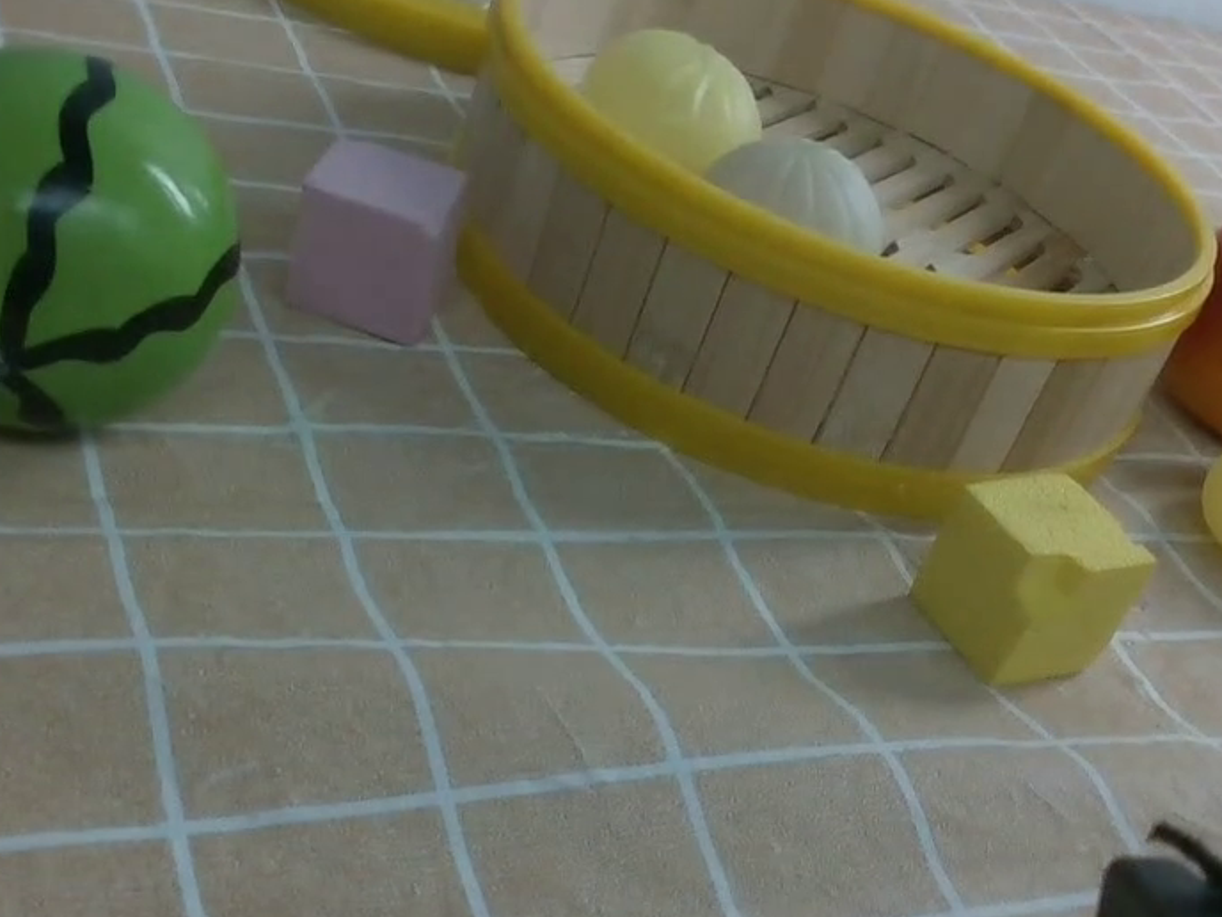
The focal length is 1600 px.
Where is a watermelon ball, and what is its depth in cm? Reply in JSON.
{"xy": [38, 192], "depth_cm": 28.6}
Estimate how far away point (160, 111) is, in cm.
30.6
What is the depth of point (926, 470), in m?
0.408
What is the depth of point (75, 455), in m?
0.333
